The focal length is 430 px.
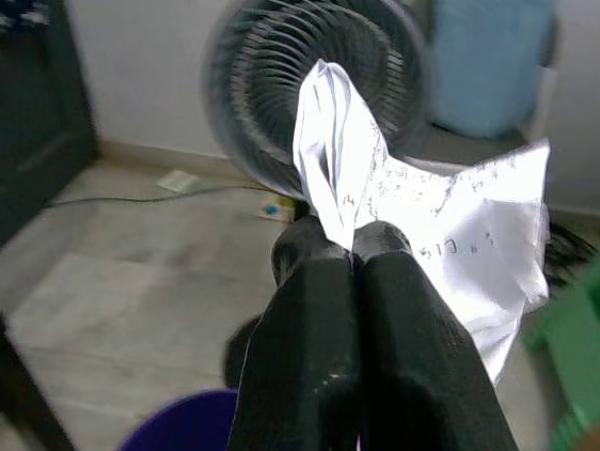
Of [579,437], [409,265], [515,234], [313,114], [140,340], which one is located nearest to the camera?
[409,265]

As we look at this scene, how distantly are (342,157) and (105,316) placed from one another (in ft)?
3.37

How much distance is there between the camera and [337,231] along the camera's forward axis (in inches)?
3.36

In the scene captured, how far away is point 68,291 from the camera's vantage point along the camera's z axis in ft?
3.39

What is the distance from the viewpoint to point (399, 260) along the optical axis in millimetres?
74

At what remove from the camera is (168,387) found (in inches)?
34.91

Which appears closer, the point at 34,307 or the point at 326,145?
the point at 326,145

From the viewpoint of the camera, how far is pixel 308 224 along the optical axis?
8.8 centimetres

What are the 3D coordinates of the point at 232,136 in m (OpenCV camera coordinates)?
(-0.078, -0.103, 0.499)

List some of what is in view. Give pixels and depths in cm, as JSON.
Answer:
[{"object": "paper", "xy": [439, 211], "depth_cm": 13.0}]

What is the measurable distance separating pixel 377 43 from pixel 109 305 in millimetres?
859

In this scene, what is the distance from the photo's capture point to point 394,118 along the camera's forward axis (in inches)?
18.89

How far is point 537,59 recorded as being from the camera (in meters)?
1.01

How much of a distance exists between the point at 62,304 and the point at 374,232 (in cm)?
108.7

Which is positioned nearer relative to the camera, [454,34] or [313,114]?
[313,114]

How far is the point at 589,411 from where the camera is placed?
0.78m

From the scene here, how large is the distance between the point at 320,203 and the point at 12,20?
1187 millimetres

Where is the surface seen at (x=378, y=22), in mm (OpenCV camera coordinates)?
(81, -208, 438)
